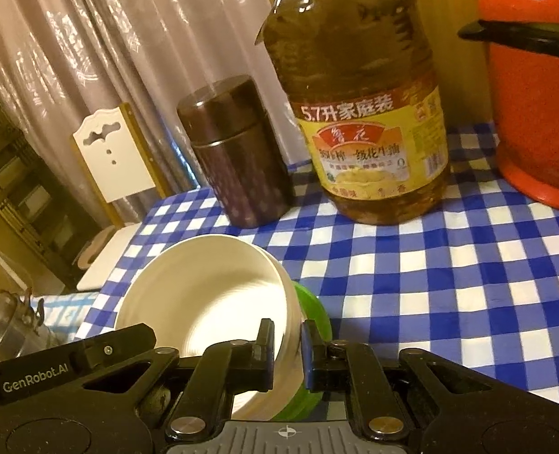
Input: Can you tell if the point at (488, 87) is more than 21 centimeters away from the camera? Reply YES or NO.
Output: YES
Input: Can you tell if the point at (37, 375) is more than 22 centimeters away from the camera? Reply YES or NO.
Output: NO
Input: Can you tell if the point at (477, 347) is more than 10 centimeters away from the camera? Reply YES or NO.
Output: YES
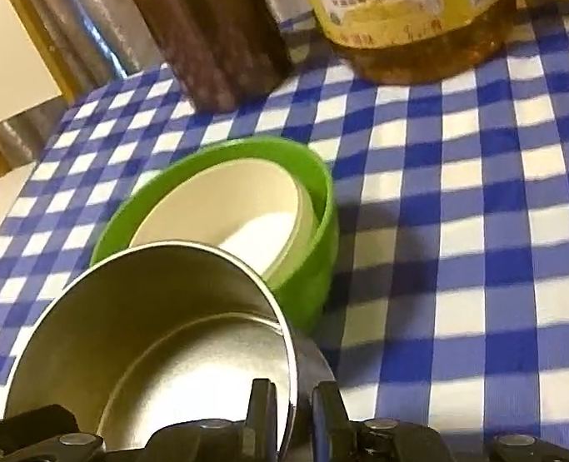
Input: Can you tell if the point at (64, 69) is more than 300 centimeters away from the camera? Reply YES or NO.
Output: NO
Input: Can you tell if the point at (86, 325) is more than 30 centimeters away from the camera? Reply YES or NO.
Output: NO
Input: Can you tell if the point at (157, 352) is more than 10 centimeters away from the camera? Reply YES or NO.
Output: YES
